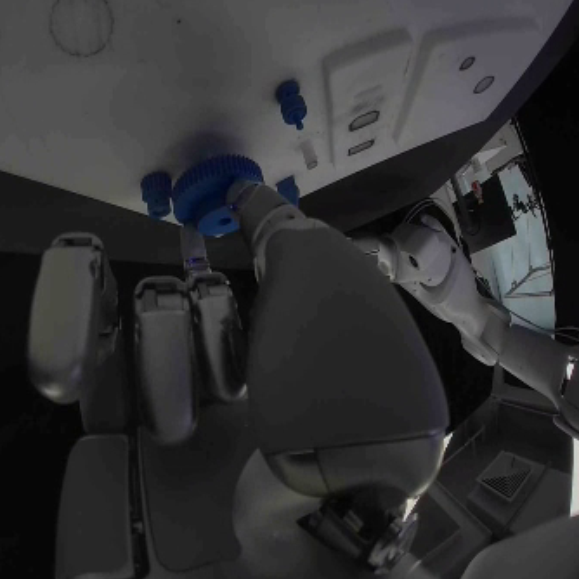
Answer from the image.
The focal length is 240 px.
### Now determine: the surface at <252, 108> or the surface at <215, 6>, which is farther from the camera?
The surface at <252, 108>

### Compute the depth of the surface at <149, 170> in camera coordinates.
Around 13 centimeters

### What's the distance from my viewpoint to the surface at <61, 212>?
Around 11 centimeters

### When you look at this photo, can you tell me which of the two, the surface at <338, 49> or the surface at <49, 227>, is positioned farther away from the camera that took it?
The surface at <49, 227>

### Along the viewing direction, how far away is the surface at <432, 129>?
Around 21 centimeters

